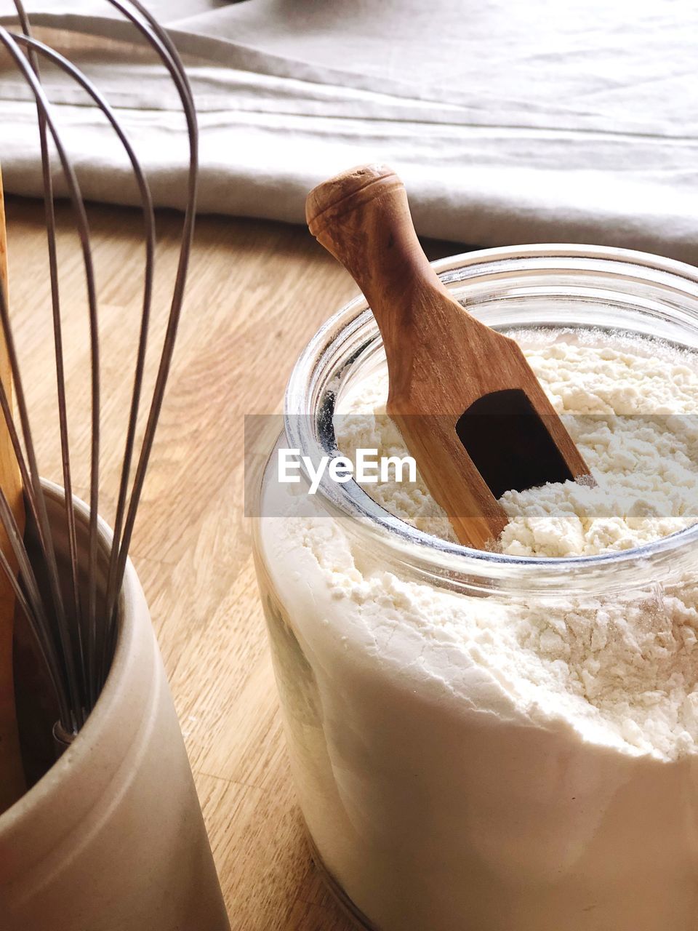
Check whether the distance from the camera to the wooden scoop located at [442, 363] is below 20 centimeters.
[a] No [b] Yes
[a]
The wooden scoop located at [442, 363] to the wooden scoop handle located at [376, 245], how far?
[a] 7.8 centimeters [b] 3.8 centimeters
[b]
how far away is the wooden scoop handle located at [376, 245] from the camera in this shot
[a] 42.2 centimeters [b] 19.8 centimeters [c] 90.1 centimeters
[a]
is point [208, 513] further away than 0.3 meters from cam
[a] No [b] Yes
[b]
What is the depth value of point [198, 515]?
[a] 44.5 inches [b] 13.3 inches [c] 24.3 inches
[c]
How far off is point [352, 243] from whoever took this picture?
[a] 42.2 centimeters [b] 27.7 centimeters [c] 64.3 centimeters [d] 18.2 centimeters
[a]
